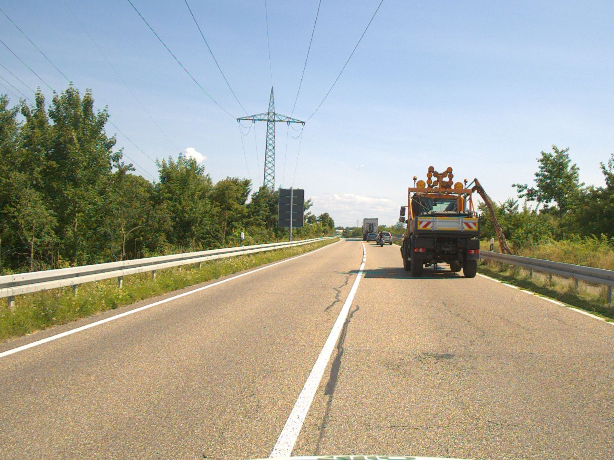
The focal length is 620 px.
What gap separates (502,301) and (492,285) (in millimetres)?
4058

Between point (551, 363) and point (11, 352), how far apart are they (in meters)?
6.45

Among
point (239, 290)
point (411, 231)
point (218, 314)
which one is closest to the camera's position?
point (218, 314)

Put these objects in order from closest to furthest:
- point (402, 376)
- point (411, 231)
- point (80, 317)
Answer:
point (402, 376), point (80, 317), point (411, 231)

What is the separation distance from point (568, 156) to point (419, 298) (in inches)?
1106

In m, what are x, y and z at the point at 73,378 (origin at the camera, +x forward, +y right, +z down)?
(6.42, -2.37, 1.44)

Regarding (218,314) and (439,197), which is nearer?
(218,314)

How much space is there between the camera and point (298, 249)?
39428 mm

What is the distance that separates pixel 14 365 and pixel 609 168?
37336 millimetres

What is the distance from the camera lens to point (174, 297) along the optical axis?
544 inches

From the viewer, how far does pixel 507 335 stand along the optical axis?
9.12 meters

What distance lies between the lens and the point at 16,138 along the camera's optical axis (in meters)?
24.5

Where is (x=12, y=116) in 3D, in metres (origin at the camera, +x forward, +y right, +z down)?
(24.07, -11.18, -4.11)

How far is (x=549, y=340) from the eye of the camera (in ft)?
28.5

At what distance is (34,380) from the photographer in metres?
6.33

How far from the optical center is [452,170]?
75.6 feet

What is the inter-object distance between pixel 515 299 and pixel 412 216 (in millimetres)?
7498

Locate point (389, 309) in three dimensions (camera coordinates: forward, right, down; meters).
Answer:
(12.21, 1.63, 1.49)

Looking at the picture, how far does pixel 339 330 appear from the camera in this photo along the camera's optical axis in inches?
378

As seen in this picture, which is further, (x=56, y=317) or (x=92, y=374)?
(x=56, y=317)

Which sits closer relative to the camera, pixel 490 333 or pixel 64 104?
pixel 490 333

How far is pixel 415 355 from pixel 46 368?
4.25m

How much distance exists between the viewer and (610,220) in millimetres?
35485
